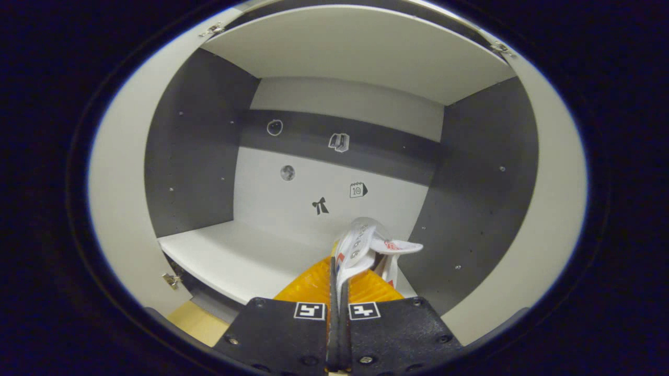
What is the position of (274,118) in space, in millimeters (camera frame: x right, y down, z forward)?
(-152, -207, 356)

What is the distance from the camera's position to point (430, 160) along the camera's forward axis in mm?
326

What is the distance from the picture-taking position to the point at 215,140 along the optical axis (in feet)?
0.94

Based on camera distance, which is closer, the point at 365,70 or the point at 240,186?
the point at 365,70

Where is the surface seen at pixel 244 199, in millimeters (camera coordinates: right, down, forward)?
(-254, 23, 416)

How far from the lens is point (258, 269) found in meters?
0.25

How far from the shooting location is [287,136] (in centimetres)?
36.2

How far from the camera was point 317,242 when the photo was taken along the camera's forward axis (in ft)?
1.35

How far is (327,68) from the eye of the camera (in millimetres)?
265

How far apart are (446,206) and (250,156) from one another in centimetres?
45.7

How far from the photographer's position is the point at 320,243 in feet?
1.34

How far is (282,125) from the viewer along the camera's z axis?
1.173ft

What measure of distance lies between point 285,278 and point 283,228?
0.19 metres

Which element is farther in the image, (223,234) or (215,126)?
(223,234)

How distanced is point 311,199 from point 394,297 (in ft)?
1.08

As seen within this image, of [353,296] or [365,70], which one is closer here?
[353,296]

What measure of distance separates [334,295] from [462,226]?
206 mm
